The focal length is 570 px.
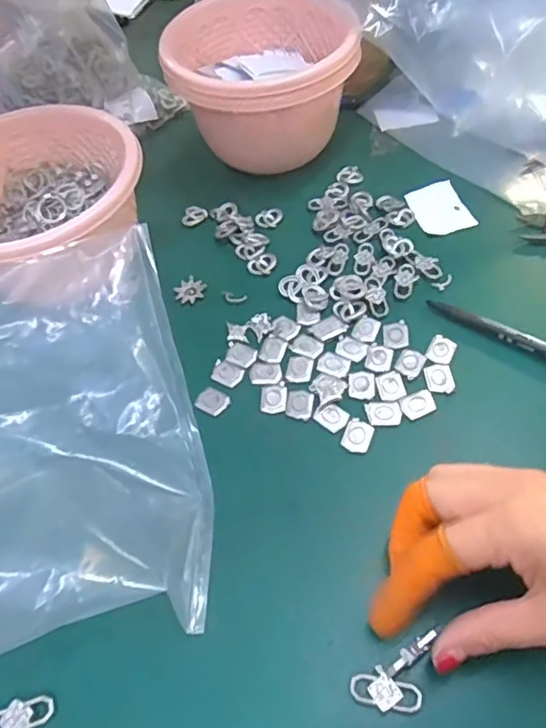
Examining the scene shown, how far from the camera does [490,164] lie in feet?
1.54

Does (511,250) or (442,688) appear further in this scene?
(511,250)

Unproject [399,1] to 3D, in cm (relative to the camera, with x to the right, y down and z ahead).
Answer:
(9.0, -25.8, 40.0)

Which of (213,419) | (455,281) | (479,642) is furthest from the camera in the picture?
(455,281)

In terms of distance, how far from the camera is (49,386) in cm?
30.7

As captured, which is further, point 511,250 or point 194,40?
point 194,40

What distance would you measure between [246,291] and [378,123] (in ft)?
0.74

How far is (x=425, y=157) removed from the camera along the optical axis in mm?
486

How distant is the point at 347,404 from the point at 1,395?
195mm

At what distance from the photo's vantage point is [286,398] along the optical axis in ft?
1.17

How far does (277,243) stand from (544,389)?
0.21 meters

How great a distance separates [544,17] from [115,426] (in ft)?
1.64

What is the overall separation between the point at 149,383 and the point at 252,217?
0.19 meters

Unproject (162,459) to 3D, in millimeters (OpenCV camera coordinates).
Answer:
(-60, 52, 313)

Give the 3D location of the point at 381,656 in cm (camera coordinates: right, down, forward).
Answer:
(5.0, 13.6, 26.9)

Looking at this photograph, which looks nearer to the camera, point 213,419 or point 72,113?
point 213,419

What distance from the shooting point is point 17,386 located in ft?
1.01

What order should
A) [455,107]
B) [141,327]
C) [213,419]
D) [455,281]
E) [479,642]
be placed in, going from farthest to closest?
1. [455,107]
2. [455,281]
3. [213,419]
4. [141,327]
5. [479,642]

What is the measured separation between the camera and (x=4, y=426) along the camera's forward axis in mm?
317

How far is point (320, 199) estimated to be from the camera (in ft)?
1.48

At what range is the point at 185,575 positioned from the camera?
0.29 meters

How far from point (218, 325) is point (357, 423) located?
0.12 m

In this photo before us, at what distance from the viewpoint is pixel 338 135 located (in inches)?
19.85
